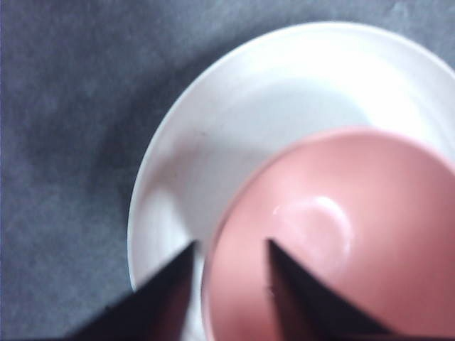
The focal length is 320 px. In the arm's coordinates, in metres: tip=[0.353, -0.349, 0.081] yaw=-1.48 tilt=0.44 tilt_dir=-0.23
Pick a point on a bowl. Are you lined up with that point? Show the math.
Bowl: pixel (356, 200)
Spot straight below the gripper: (223, 234)
Error right in the image ≈ 0.071 m
Error up in the image ≈ 0.017 m
Image right, in the arm's axes = (cos(yaw), sin(yaw)) = (cos(-1.48), sin(-1.48)) = (0.091, -0.996)
Image up, in the arm's axes = (-sin(yaw), cos(yaw)) = (0.996, 0.091)
Move = error right · image right + error up · image up = 0.071 · (0.091, -0.996) + 0.017 · (0.996, 0.091) = (0.023, -0.069) m
Target = tip + move = (0.353, -0.349) + (0.023, -0.069) = (0.376, -0.418) m
Distance to move = √(0.023² + (-0.069)²) = 0.073 m
Lined up (within 0.02 m)? 0.073 ≥ 0.02, so no
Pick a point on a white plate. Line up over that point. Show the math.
White plate: pixel (303, 79)
Spot straight below the gripper: (223, 234)
Error right in the image ≈ 0.045 m
Error up in the image ≈ 0.082 m
Image right, in the arm's axes = (cos(yaw), sin(yaw)) = (cos(-1.48), sin(-1.48)) = (0.091, -0.996)
Image up, in the arm's axes = (-sin(yaw), cos(yaw)) = (0.996, 0.091)
Move = error right · image right + error up · image up = 0.045 · (0.091, -0.996) + 0.082 · (0.996, 0.091) = (0.086, -0.037) m
Target = tip + move = (0.353, -0.349) + (0.086, -0.037) = (0.439, -0.386) m
Distance to move = √(0.086² + (-0.037)²) = 0.094 m
Lined up to begin with (within 0.02 m)? 0.094 ≥ 0.02, so no
